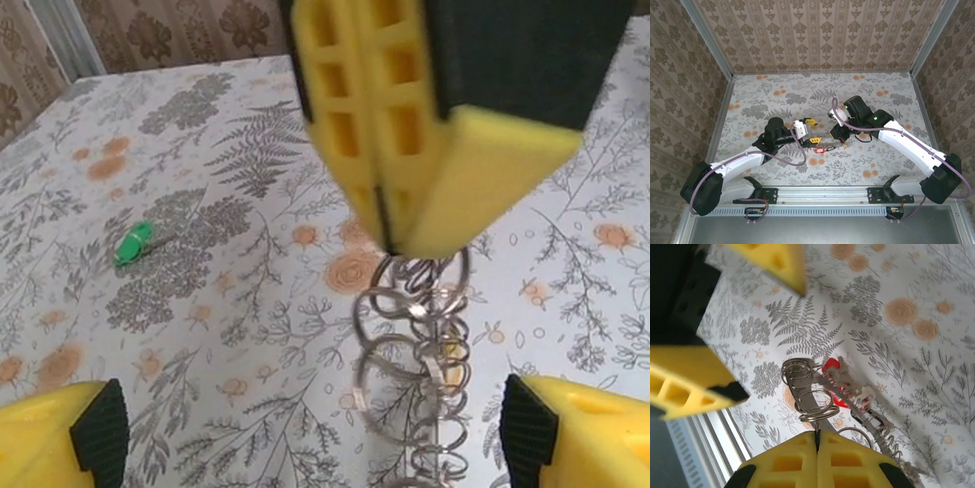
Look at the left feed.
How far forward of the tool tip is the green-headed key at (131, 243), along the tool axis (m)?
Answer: 0.334 metres
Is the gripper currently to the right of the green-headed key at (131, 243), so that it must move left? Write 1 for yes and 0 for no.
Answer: 1
